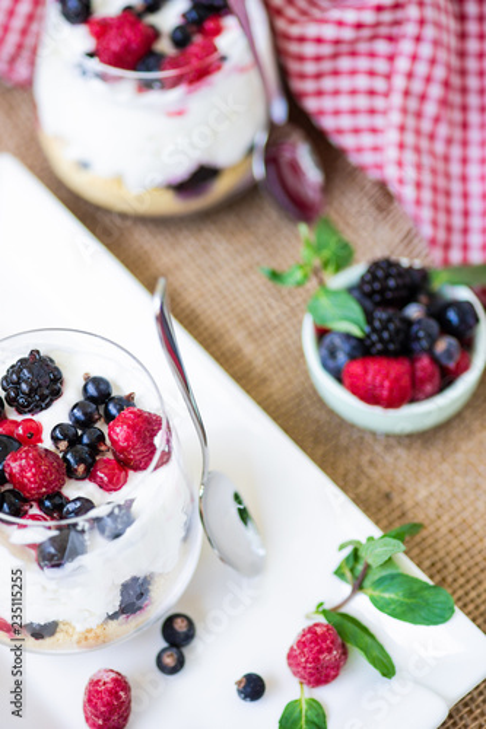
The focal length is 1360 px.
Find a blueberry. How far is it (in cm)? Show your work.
Position in the image: (339, 352)
Opposite edges: (323, 366), (356, 337)
Apparent span = √((356 - 323)² + (366 - 337)²) = 44 px
Physical span ≈ 1.9 cm
Depth = focal length × physical span / apparent span = 1360 × 1.9 / 44 = 58.7 cm
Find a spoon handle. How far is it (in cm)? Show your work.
Position in the image: (178, 365)
Opposite edges: (158, 280), (205, 481)
Apparent span = √((205 - 158)² + (481 - 280)²) = 206 px
Physical span ≈ 7.7 cm
Depth = focal length × physical span / apparent span = 1360 × 7.7 / 206 = 50.8 cm
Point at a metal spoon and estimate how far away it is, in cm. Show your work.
Position in the image: (215, 483)
Opposite edges: (159, 279), (250, 576)
Apparent span = √((250 - 159)² + (576 - 279)²) = 311 px
Physical span ≈ 12.3 cm
Depth = focal length × physical span / apparent span = 1360 × 12.3 / 311 = 53.8 cm
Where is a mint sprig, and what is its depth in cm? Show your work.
Position in the image: (323, 267)
Opposite edges: (302, 223), (346, 333)
Apparent span = √((346 - 302)² + (333 - 223)²) = 118 px
Physical span ≈ 5.0 cm
Depth = focal length × physical span / apparent span = 1360 × 5.0 / 118 = 57.6 cm
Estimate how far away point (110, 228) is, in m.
0.651
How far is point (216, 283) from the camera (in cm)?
64.0
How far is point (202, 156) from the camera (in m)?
0.601
